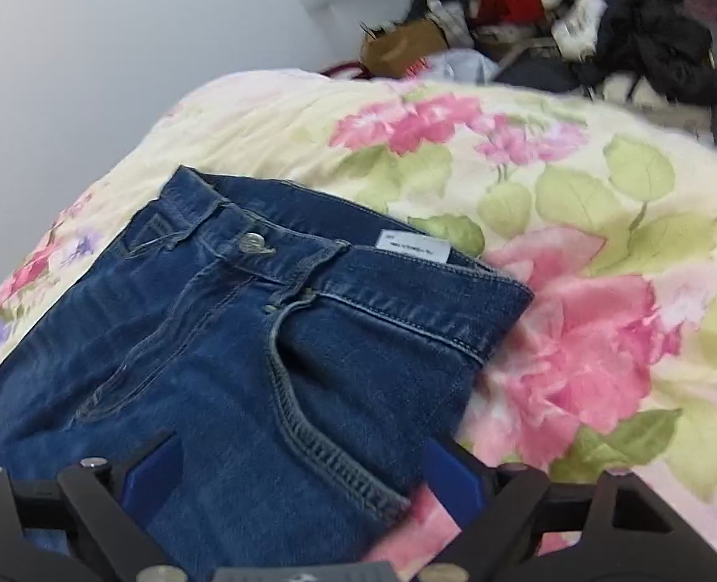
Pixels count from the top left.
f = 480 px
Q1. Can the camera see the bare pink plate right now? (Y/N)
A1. N

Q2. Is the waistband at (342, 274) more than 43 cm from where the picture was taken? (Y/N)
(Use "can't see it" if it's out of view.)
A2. N

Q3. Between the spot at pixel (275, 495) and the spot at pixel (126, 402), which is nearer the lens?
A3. The spot at pixel (275, 495) is nearer.

